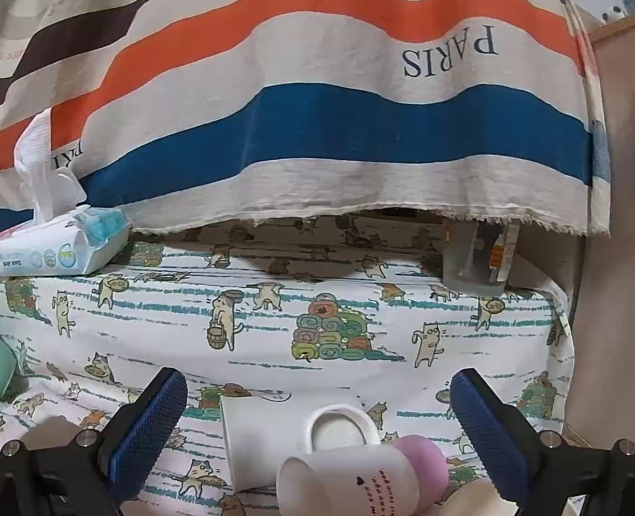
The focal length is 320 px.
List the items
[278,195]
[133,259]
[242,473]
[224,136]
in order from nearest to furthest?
1. [242,473]
2. [278,195]
3. [224,136]
4. [133,259]

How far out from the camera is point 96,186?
34.0cm

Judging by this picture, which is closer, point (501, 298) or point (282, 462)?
point (282, 462)

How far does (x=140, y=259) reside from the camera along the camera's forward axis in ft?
1.211

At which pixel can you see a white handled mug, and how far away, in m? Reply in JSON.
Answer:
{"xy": [268, 439], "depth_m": 0.197}

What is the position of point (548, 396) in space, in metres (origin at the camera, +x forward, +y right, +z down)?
(0.310, 0.308, 0.178)

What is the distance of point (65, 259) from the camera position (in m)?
0.266

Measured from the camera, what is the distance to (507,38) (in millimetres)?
197

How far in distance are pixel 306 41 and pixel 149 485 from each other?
0.399m

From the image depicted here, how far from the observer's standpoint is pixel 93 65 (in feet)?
0.986

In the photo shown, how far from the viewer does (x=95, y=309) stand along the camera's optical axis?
0.271 m

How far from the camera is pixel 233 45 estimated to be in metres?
0.270

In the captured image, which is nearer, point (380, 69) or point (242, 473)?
point (242, 473)

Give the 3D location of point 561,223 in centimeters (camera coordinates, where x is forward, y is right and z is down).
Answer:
(21.9, 21.4, -3.4)

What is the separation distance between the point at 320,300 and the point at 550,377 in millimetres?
327

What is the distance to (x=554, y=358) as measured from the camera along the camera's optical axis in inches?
12.34

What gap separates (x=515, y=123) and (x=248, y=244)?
13.13 inches
